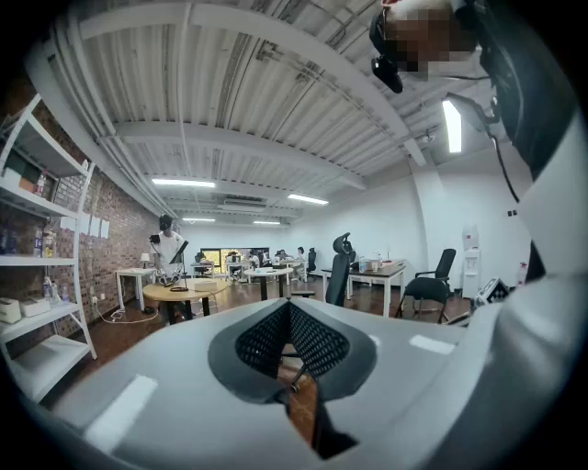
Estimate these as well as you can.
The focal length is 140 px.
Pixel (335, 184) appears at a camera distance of 3.5 m.
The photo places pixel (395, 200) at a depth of 2.6 m.
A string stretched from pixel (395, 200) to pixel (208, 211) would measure 5.3 m.
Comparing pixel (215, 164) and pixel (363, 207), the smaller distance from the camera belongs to pixel (215, 164).
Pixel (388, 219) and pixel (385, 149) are 1.5 m apart.
